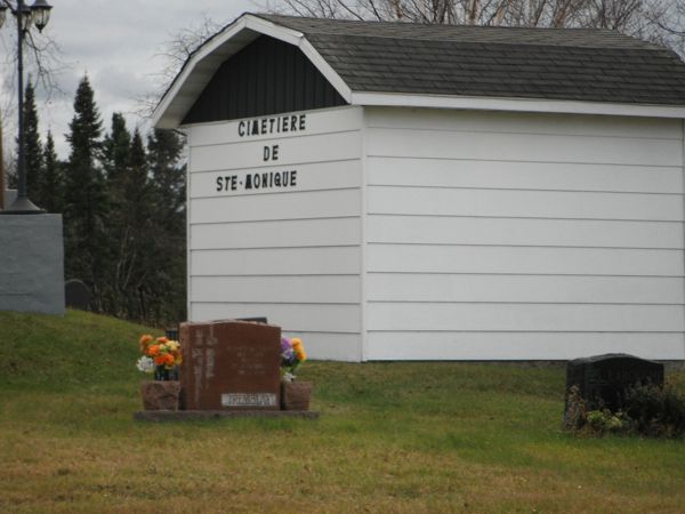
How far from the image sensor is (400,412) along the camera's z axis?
17328 millimetres

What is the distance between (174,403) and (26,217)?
8.62 metres

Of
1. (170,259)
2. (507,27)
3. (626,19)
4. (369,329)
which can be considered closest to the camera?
(369,329)

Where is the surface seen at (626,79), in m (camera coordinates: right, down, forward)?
(4.30, -2.69, 23.05)

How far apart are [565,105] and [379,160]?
113 inches

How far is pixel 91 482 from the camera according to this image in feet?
39.7

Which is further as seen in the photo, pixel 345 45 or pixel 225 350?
pixel 345 45

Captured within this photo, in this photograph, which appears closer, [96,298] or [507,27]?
[507,27]

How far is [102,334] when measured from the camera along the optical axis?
23219 millimetres

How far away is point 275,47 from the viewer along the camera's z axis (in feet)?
77.2

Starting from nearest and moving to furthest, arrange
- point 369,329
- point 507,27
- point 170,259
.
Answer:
point 369,329 < point 507,27 < point 170,259

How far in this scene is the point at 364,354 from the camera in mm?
21516

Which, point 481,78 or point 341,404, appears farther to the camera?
point 481,78

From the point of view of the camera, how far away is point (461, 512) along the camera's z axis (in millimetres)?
11219

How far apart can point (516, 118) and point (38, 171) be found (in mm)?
42337

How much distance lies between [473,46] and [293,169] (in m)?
3.28

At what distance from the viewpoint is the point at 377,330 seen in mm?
21625

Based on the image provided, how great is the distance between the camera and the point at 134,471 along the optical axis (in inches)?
500

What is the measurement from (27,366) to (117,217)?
40.2m

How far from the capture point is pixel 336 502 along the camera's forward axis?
456 inches

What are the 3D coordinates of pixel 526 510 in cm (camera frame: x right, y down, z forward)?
(138, 190, 1140)

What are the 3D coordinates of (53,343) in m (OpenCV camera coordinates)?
(-4.15, 1.23, 21.78)

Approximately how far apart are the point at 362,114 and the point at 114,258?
1545 inches
